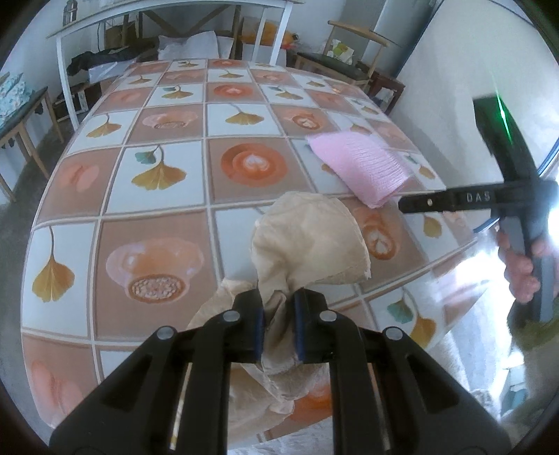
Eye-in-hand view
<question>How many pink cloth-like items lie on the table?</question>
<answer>There is one pink cloth-like item on the table.</answer>
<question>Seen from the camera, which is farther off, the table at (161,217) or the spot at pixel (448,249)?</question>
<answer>the spot at pixel (448,249)</answer>
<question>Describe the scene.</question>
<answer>Black gripper fingers are at a crumpled beige sheet on a table with a checked pattern of fruit or plant pictures. A pink cloth-like item lies further back, and a hand holds another black gripper on the right. Chairs and assorted items are in the background.</answer>
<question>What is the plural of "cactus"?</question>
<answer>The plural of "cactus" is "cacti" or "cactuses".</answer>
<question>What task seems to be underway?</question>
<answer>A gripper seems to be picking up or moving a crumpled beige cloth or paper on a table.</answer>
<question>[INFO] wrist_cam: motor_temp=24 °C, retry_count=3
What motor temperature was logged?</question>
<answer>24 °C</answer>
